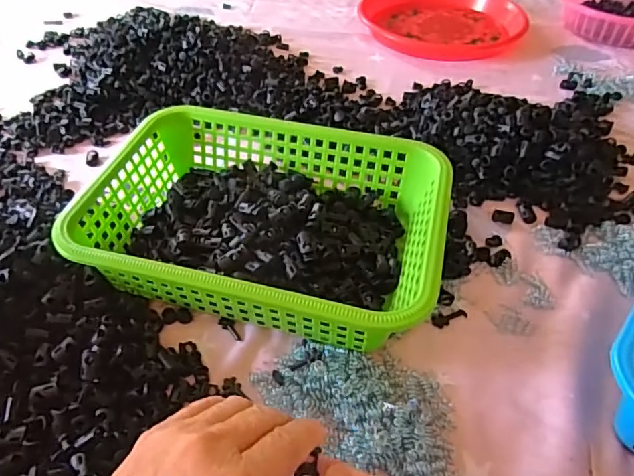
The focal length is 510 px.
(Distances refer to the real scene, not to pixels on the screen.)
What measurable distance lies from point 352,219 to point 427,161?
0.084 metres

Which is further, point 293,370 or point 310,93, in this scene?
point 310,93

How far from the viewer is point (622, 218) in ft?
1.797

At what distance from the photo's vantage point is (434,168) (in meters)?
0.467

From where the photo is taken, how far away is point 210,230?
45.3 cm

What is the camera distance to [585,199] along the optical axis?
0.559m

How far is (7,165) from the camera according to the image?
549 millimetres

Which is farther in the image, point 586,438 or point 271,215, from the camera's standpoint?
point 271,215

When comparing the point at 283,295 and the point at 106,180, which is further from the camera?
the point at 106,180

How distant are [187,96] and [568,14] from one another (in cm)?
61.9

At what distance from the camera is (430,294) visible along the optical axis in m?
0.363

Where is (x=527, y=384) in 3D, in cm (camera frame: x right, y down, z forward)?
(15.6, 10.9, 40.6)

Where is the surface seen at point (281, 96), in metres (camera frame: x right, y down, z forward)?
(-0.045, -0.176, 0.633)

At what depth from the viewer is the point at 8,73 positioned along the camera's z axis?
0.695m

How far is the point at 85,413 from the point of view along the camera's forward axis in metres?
0.348

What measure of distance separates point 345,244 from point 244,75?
12.36 inches

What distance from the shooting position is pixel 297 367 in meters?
0.394

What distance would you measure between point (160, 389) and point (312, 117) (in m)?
0.367

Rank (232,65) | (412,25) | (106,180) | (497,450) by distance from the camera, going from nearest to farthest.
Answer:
(497,450) < (106,180) < (232,65) < (412,25)

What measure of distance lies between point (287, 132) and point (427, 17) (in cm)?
49.2

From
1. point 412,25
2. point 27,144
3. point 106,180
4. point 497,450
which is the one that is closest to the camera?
point 497,450

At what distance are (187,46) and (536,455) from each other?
59.8cm

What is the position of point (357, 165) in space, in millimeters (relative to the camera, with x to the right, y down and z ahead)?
(38, -72, 508)
